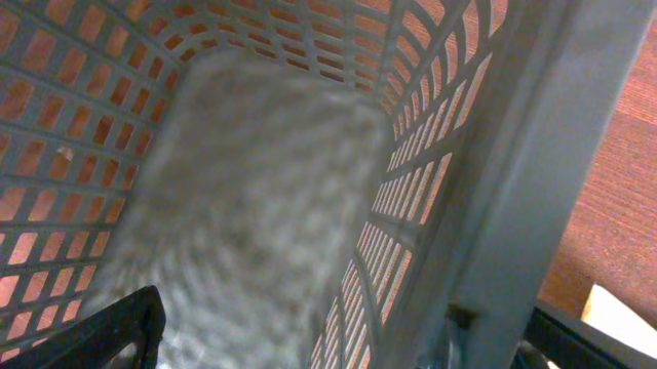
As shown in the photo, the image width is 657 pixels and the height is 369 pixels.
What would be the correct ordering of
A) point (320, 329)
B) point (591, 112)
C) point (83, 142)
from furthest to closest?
point (320, 329), point (83, 142), point (591, 112)

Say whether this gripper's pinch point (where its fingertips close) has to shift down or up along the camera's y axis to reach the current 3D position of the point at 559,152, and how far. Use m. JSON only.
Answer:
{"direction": "up", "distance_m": 0.041}

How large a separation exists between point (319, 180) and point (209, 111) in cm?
11.7

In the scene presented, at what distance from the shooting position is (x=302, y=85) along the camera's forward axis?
291 millimetres

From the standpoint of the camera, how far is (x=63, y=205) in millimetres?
236

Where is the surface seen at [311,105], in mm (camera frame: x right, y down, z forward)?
(-16, -70, 289)

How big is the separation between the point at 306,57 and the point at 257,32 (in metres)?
0.043

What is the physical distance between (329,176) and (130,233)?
0.601ft

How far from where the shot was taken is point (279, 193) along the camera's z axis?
0.287 meters

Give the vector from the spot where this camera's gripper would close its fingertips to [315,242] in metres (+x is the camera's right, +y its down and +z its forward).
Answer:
(-0.011, 0.014, 0.187)

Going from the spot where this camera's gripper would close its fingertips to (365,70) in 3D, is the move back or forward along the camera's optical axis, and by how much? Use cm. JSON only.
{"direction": "forward", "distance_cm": 15.4}

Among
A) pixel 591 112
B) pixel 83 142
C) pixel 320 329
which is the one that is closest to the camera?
pixel 591 112

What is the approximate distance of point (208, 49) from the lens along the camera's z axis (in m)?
0.299

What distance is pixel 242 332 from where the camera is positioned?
280mm

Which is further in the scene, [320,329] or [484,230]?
[320,329]

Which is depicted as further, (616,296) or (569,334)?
(616,296)

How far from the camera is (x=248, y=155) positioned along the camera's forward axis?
0.291m

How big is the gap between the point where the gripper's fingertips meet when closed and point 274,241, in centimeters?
19.5

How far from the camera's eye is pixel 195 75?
0.300 m

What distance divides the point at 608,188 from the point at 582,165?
1.138 feet

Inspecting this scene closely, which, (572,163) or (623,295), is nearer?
(572,163)

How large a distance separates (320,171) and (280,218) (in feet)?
0.173

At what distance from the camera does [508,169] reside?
0.228 ft

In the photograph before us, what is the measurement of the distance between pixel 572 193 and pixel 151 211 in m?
0.308

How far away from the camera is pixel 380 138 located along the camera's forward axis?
11.14 inches

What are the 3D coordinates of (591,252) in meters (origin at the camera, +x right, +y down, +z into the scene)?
(0.260, 0.067, 0.327)

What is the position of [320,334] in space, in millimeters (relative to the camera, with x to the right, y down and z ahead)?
(-7, 124, 275)
